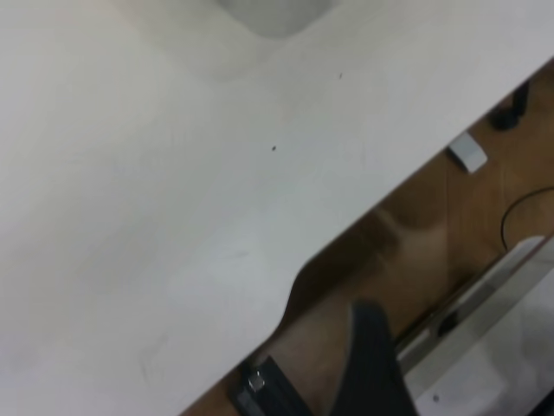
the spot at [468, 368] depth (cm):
72
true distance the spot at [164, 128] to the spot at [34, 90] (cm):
11
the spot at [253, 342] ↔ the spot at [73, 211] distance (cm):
17
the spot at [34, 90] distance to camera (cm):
43
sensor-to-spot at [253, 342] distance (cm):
39
